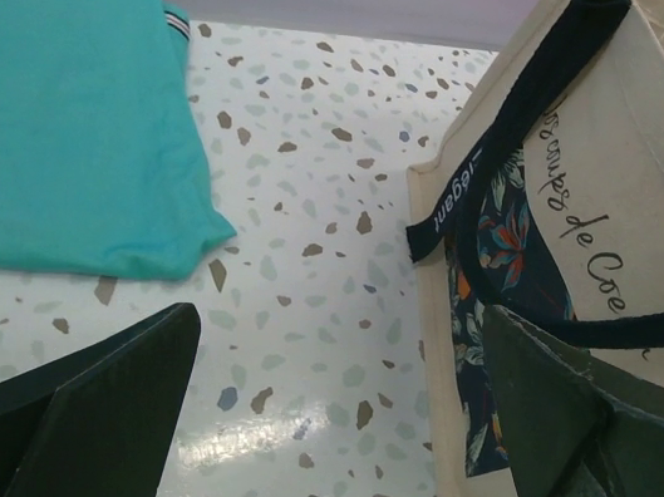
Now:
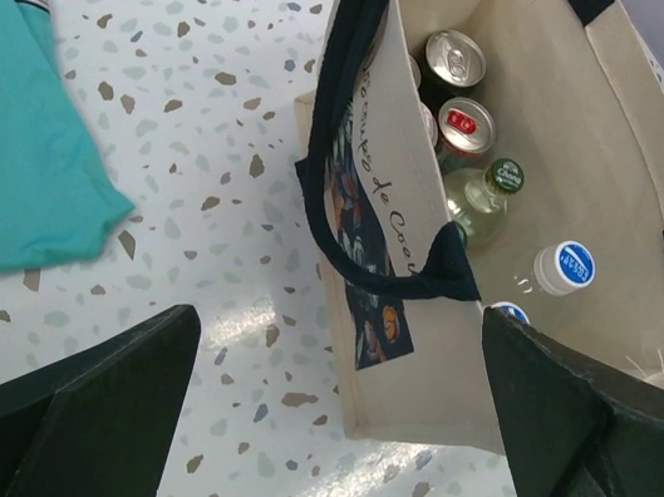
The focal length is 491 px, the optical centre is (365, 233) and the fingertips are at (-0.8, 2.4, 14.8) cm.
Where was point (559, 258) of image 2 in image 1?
out of view
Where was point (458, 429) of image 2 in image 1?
out of view
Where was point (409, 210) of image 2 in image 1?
[640, 245]
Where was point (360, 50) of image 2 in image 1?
[555, 87]
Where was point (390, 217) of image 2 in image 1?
[590, 263]
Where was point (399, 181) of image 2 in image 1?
[627, 210]
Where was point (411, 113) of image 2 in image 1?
out of view
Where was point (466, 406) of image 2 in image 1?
out of view
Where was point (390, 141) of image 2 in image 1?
[621, 163]
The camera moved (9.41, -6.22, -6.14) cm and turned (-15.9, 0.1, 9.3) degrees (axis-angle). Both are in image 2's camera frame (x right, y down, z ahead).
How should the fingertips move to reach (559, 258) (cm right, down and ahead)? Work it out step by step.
Match in image 1: out of view, so can't triangulate
Depth by eye ~ 29.1 cm
Right of the camera = (x - centre x) * depth / focal length = (559 - 365) * 29.1 / 491 = 11.5 cm
Down from the camera = (y - centre y) * depth / focal length = (258 - 233) * 29.1 / 491 = 1.5 cm
Offset = (right, down, depth) - fingertips = (11.5, 1.5, 29.1) - (-0.8, 2.4, 14.8) = (12.3, -0.9, 14.3) cm
Between the fingers? no
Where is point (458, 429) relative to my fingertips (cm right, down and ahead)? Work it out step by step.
Match in image 1: out of view, so can't triangulate
Depth by eye ~ 25.8 cm
Right of the camera = (x - centre x) * depth / focal length = (458 - 365) * 25.8 / 491 = 4.9 cm
Down from the camera = (y - centre y) * depth / focal length = (429 - 233) * 25.8 / 491 = 10.3 cm
Offset = (right, down, depth) - fingertips = (4.9, 10.3, 25.8) - (-0.8, 2.4, 14.8) = (5.7, 7.9, 11.0) cm
Between the fingers? no
